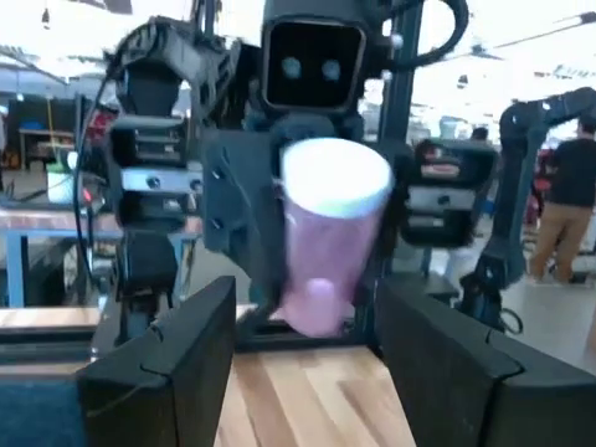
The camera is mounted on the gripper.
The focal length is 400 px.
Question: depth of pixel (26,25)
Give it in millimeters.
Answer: 4087 mm

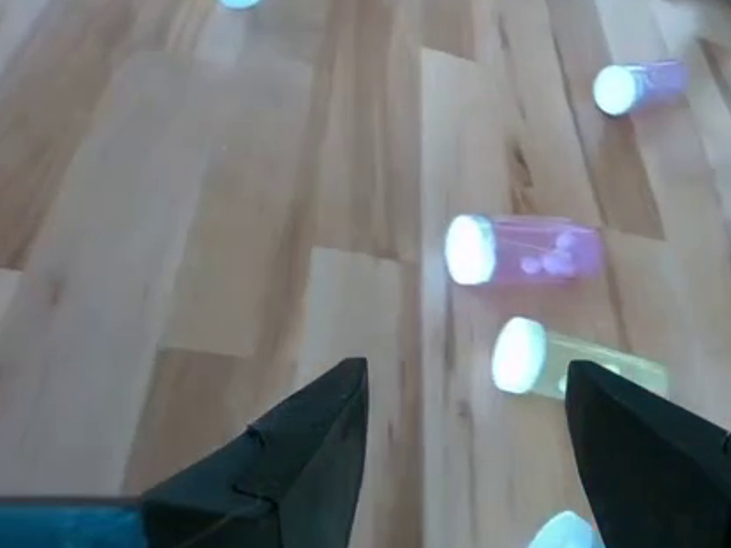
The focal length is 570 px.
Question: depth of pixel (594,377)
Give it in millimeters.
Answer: 92 mm

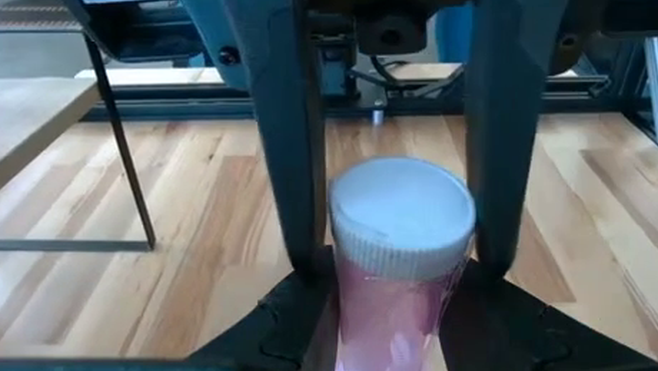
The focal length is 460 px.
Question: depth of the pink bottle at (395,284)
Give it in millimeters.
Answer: 81 mm

